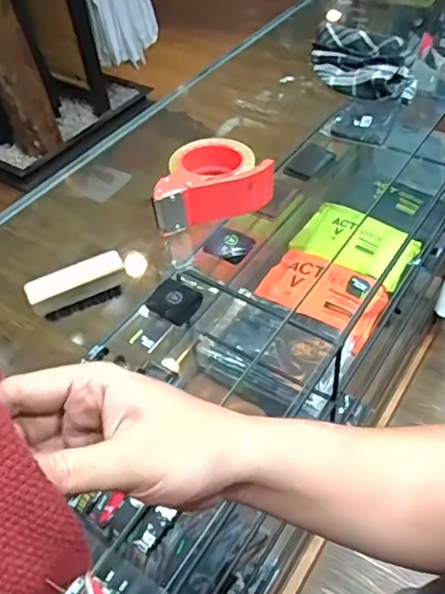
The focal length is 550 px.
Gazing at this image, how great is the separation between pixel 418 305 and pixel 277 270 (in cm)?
71.1

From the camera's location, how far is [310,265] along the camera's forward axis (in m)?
1.428

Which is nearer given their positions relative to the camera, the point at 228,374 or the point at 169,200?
the point at 169,200

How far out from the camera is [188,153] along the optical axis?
68.2 cm

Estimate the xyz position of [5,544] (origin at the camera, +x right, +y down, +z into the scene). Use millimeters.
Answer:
(-95, 109, 247)

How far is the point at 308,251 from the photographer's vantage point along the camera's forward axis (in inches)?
58.05

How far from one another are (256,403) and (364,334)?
1.055ft

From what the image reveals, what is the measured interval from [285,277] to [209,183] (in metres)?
0.811

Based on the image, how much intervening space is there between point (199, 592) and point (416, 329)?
1275mm

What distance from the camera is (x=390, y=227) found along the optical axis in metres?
1.518

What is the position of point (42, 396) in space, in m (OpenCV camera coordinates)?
(-0.100, 0.055, 0.310)

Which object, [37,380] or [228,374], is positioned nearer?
[37,380]

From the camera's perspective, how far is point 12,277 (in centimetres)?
251.5

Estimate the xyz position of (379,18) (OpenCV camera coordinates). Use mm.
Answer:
(528, -938, 1827)

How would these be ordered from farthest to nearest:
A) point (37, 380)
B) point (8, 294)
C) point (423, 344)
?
1. point (8, 294)
2. point (423, 344)
3. point (37, 380)

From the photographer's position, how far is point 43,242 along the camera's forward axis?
270.3 centimetres

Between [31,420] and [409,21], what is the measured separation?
181.9cm

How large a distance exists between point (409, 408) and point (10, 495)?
1.855 meters

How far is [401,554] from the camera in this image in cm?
38.2

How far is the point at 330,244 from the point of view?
4.913 feet

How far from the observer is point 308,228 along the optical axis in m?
1.555

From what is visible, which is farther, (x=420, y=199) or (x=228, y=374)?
(x=420, y=199)

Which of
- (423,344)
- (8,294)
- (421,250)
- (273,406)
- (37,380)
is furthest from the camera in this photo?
(8,294)
